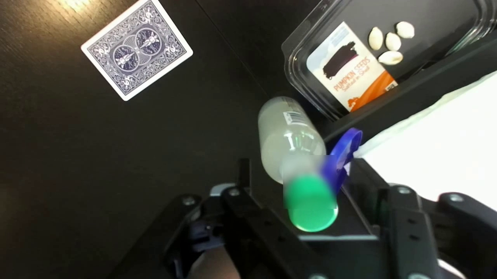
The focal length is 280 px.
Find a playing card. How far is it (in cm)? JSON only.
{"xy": [138, 47], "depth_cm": 27.4}
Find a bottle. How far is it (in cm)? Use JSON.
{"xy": [292, 143], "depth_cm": 17.9}
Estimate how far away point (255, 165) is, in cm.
32.3
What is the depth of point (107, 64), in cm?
28.1
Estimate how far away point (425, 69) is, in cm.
25.1
